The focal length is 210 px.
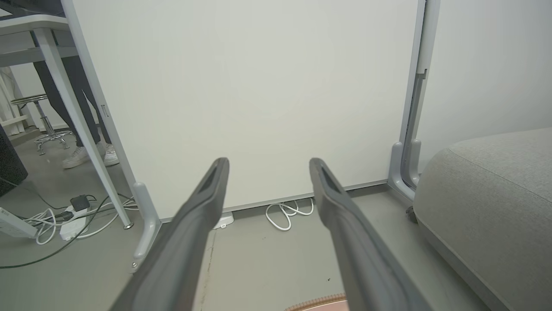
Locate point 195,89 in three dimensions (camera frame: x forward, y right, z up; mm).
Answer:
(626, -239, 175)

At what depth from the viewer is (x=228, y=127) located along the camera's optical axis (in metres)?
0.686

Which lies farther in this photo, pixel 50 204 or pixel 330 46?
pixel 50 204

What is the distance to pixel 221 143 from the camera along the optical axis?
70.4 cm

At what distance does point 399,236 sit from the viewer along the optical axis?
70.8cm

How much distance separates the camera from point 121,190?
1.156 m

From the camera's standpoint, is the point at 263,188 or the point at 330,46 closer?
the point at 330,46

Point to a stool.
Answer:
(26, 100)

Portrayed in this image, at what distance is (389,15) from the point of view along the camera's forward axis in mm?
626

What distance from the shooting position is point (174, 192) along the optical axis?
75.0 cm

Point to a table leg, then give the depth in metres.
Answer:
[73, 112], 0.707 metres

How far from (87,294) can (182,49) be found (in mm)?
784

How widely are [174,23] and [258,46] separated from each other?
22.9 cm

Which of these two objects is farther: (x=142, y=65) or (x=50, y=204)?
(x=50, y=204)

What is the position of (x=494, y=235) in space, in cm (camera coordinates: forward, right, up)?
(39.5, 43.3, -17.2)

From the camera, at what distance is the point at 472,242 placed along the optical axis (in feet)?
1.452

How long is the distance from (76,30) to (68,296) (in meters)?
0.772

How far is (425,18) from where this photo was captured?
25.68 inches

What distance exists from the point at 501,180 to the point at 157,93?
85.6cm
